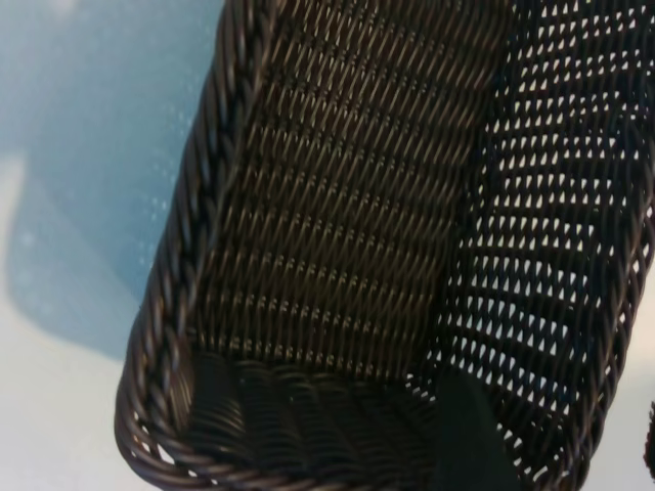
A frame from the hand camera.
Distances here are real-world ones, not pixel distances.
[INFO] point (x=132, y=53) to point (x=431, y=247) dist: 6.0 inches
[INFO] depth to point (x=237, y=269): 8.5 inches
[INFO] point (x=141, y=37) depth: 8.2 inches
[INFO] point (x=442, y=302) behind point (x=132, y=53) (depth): 1.7 inches
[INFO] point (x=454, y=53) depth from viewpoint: 9.6 inches
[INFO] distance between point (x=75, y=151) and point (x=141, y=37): 2.0 inches
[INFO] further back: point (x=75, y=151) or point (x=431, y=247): point (x=431, y=247)
